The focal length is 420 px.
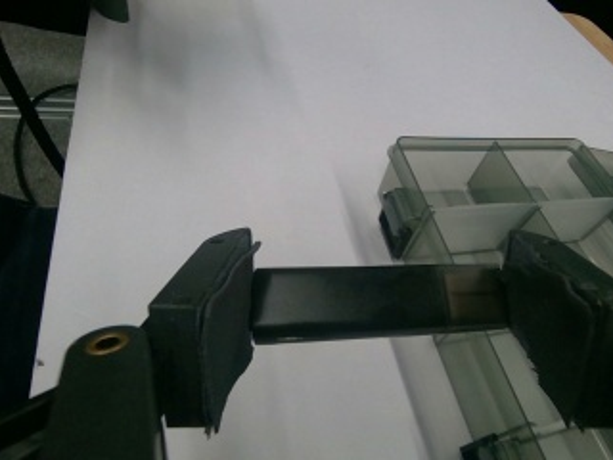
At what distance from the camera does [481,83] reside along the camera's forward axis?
0.350m

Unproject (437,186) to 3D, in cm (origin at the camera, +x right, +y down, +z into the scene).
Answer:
(8.1, -2.6, 25.0)

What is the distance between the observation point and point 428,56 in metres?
0.362

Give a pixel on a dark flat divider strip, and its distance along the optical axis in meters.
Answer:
(378, 303), 0.085 meters

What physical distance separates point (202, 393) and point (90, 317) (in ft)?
0.445

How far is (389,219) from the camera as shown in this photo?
208 mm

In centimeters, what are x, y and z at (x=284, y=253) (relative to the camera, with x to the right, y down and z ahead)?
(-1.1, 1.2, 21.2)

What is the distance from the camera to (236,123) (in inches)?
10.45

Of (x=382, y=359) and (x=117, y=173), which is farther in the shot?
(x=117, y=173)

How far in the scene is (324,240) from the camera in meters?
0.221

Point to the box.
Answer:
(550, 221)

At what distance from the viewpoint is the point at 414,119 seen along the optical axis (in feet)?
0.986

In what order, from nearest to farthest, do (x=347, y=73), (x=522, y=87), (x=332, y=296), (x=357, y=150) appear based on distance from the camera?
(x=332, y=296)
(x=357, y=150)
(x=347, y=73)
(x=522, y=87)

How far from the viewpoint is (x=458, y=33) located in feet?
1.318

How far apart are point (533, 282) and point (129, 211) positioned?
0.629ft

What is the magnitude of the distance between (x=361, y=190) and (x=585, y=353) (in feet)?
0.632

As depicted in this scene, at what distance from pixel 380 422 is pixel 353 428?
0.012m

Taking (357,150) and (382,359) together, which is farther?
(357,150)

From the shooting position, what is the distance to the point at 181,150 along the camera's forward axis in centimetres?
24.4
